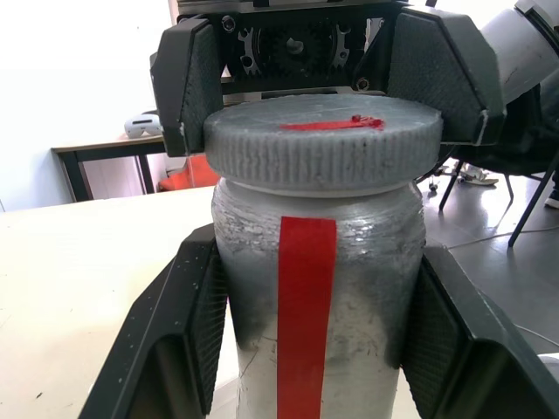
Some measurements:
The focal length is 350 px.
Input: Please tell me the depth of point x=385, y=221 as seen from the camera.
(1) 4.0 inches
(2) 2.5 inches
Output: 2
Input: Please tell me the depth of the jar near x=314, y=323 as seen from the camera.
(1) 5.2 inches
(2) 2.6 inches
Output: 2
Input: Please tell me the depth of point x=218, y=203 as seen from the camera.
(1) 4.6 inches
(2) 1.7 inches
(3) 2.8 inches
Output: 3
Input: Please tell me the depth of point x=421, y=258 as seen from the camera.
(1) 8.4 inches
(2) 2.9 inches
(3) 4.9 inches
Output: 2
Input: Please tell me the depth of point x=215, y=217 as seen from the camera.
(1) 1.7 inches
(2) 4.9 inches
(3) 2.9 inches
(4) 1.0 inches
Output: 3
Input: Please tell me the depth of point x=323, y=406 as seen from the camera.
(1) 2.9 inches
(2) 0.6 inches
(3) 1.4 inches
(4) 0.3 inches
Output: 1
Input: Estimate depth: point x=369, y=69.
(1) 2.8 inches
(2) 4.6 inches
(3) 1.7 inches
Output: 2
